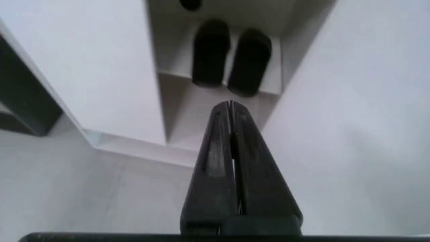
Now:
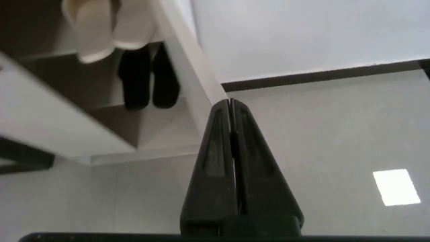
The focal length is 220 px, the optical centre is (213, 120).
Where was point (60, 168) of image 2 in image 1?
[58, 140]
